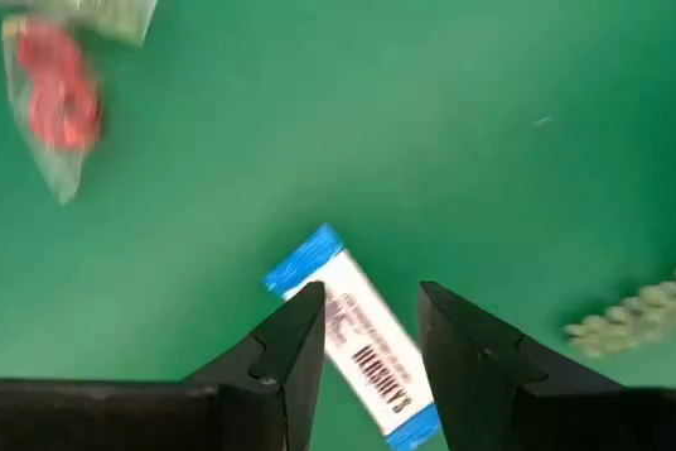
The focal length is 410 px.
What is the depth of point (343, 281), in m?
0.164
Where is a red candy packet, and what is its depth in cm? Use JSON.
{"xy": [54, 96], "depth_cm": 15.7}
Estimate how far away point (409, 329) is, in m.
0.171
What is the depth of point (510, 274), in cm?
17.3
